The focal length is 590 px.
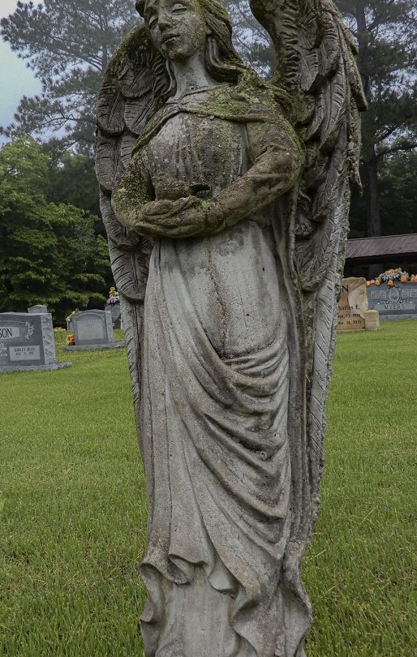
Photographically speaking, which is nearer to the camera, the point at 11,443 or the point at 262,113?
the point at 262,113

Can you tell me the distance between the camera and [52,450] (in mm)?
5687

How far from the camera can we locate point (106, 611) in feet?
9.09

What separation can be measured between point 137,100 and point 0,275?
80.0 feet

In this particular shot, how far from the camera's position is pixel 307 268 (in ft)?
6.63

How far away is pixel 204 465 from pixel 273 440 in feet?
0.75

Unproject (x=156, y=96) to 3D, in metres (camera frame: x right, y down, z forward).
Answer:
(-0.18, -0.82, 2.13)

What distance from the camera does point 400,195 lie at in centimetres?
3035

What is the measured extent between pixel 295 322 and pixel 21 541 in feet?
8.43

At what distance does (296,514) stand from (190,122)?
131 centimetres

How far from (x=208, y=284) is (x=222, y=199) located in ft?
0.85

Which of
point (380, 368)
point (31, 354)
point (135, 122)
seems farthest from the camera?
point (31, 354)

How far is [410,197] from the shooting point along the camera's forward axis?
3055 cm

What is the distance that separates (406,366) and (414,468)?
4.88 meters

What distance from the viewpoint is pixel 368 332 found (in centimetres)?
1530

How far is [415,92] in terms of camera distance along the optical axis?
24.8 metres

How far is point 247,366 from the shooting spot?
180 cm

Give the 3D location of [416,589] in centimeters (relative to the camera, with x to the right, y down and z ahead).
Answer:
(99, 125, 277)

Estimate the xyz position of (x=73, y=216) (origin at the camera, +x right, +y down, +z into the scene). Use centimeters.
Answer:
(-600, -498, 2657)

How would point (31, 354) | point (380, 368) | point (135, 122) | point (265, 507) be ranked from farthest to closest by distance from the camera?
point (31, 354) > point (380, 368) > point (135, 122) > point (265, 507)

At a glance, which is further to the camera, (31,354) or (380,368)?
(31,354)

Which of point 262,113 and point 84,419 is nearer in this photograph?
point 262,113

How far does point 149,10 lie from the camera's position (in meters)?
1.93
